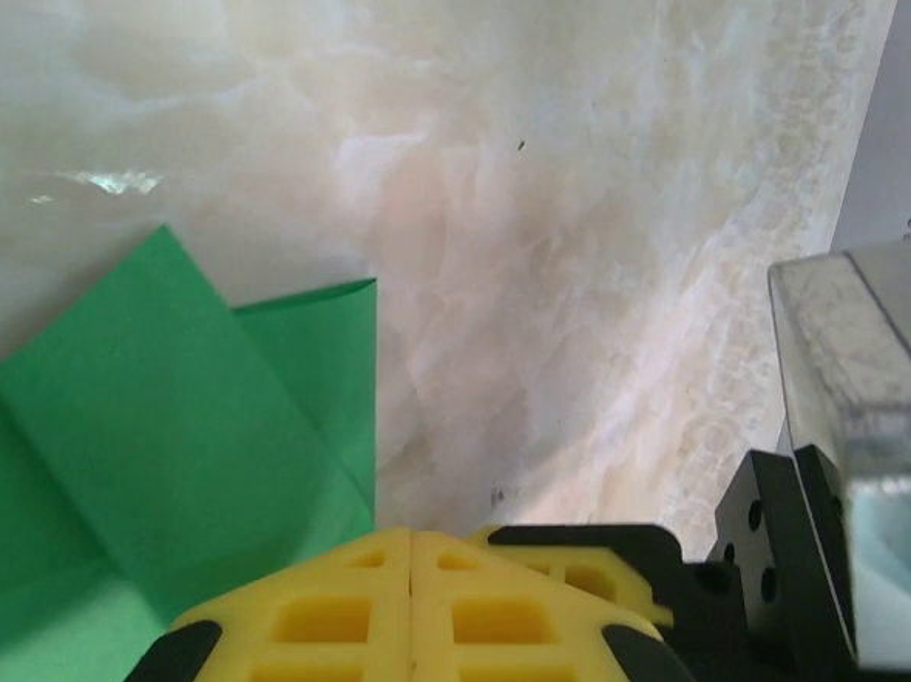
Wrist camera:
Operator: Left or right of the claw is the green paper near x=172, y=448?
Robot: For alignment with the green paper near x=172, y=448, the direction of travel is left.
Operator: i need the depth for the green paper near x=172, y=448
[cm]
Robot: The range from the camera to the green paper near x=172, y=448 is 8.6 centimetres.
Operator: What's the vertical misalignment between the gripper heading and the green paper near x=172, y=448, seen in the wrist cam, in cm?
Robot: In the wrist camera image, the vertical offset of the green paper near x=172, y=448 from the gripper's pointing line is 2.0 centimetres up.
